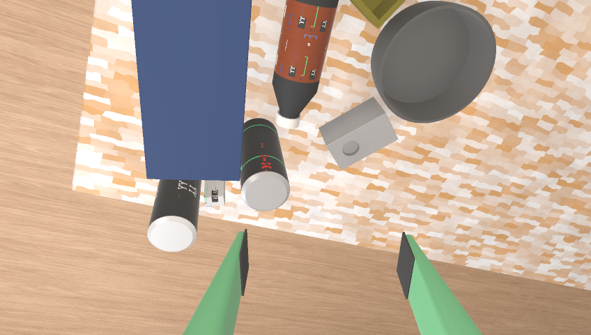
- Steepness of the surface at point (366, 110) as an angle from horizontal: 90°
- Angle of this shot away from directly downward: 35°
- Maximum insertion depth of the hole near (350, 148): 0.6 centimetres
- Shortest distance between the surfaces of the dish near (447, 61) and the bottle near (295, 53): 6.2 centimetres
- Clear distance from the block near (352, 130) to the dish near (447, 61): 0.6 centimetres
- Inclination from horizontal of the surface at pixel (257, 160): 90°
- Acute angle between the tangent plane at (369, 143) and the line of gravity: 90°
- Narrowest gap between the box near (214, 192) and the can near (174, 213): 0.5 centimetres
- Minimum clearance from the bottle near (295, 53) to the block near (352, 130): 3.9 centimetres
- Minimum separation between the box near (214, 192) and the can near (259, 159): 4.7 centimetres
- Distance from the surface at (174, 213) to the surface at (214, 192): 8.9 centimetres
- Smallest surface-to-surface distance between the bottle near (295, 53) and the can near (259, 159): 1.2 centimetres
